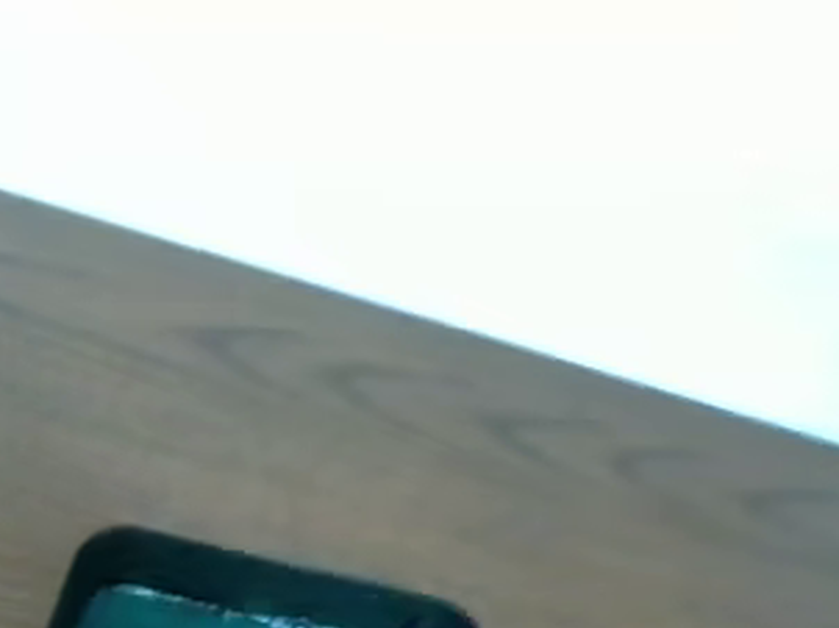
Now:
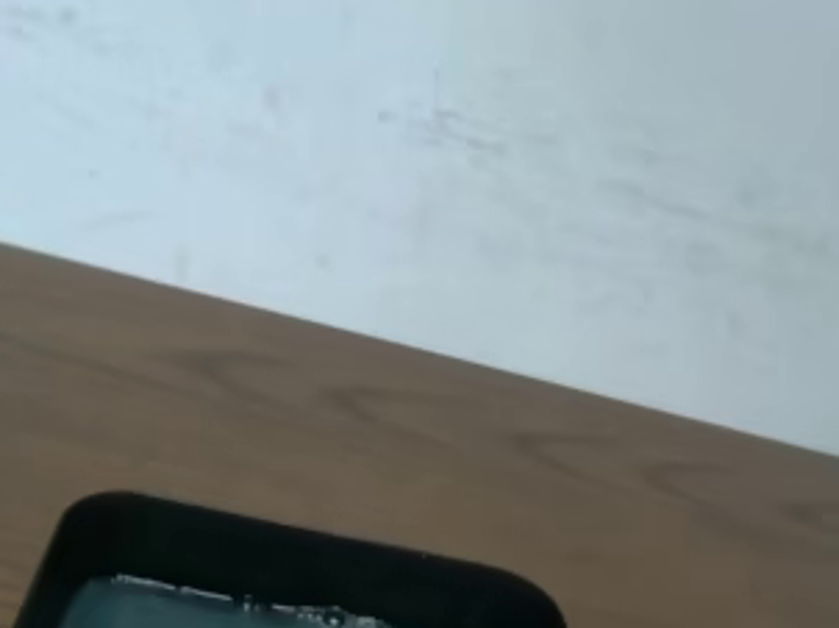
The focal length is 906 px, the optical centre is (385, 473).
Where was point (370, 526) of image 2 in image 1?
[347, 524]
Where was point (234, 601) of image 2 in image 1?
[219, 610]
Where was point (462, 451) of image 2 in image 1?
[444, 439]
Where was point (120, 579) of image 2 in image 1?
[124, 588]
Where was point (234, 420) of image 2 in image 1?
[237, 408]
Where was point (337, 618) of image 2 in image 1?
[303, 627]
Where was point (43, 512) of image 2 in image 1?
[64, 513]
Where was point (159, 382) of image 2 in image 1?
[172, 365]
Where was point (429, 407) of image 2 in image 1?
[420, 387]
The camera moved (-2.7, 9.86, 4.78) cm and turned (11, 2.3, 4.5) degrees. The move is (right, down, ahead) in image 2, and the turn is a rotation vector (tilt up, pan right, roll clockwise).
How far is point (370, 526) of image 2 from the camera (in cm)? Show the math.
Match in image 1: (347, 524)
Lens distortion: small
Corrected for the turn = (347, 524) rotated by (-11, -2.3, -4.5) degrees = (320, 707)
Parallax in y = 707 - 526 = 181 px
Pixels from centre = 707 - 473 = 234 px
Depth = (focal length × move down - pixels from centre × move ahead) / parallax = (906 × 9.86 - 234 × 4.78) / 181 = (8933.16 - 1118.52) / 181 = 7814.64 / 181 = 43.2 cm
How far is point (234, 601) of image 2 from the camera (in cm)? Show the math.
Match in image 1: (219, 610)
Lens distortion: small
Corrected for the turn = (219, 610) rotated by (-11, -2.3, -4.5) degrees = (191, 813)
Parallax in y = 813 - 601 = 212 px
Pixels from centre = 813 - 473 = 340 px
Depth = (focal length × move down - pixels from centre × move ahead) / parallax = (906 × 9.86 - 340 × 4.78) / 212 = (8933.16 - 1625.2) / 212 = 7307.96 / 212 = 34.5 cm
